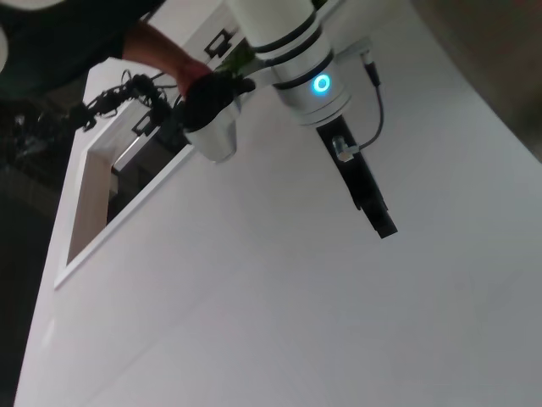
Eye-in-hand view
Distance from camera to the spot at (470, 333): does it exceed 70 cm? No.
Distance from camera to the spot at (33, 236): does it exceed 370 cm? No.
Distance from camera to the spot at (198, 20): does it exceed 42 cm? Yes.
